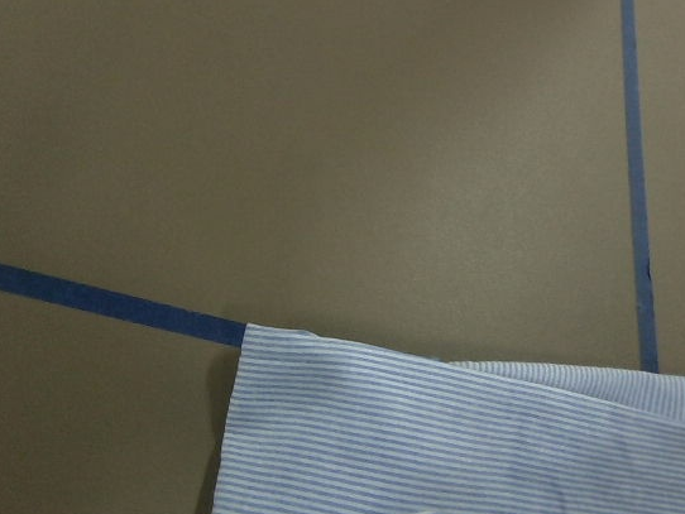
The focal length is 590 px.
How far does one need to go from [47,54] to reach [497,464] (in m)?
0.254

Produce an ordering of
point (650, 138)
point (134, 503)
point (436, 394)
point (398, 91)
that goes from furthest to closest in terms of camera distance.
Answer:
point (650, 138) > point (398, 91) > point (436, 394) > point (134, 503)

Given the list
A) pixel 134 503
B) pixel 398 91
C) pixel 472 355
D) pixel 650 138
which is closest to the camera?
pixel 134 503

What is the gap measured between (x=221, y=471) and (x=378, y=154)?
0.154 meters

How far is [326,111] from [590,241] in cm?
14.3

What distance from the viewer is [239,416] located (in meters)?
0.213

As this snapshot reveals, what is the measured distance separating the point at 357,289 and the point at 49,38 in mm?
176

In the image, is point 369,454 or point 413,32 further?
point 413,32

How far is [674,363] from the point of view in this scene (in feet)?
0.876

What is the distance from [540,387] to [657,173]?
6.08 inches

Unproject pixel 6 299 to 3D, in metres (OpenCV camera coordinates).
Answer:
(-0.121, 0.016, 0.215)

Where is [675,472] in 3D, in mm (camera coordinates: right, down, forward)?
(137, 89, 238)

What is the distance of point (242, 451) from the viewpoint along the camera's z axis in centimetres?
20.8

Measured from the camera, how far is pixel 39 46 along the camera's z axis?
260mm

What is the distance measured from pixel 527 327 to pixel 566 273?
1.47 inches

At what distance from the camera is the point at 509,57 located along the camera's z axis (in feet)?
1.057

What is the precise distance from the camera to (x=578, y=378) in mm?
244

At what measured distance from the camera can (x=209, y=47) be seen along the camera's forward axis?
28.0 centimetres

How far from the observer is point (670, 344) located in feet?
0.889

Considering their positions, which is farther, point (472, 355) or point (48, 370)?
point (472, 355)

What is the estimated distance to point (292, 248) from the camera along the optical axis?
248mm

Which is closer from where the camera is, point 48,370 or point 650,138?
point 48,370

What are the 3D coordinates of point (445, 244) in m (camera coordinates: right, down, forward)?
(0.047, -0.006, 0.266)
